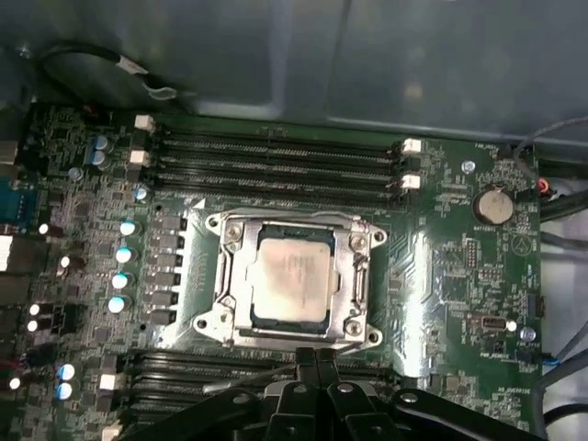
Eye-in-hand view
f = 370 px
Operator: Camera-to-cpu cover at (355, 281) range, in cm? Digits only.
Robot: 19.8
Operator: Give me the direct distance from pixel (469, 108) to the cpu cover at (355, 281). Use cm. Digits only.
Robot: 10.7
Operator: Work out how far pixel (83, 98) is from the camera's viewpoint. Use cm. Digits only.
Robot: 19.8
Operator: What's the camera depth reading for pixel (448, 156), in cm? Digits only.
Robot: 21.7
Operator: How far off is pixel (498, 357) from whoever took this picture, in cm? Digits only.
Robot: 20.1
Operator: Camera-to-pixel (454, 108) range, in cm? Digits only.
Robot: 18.7
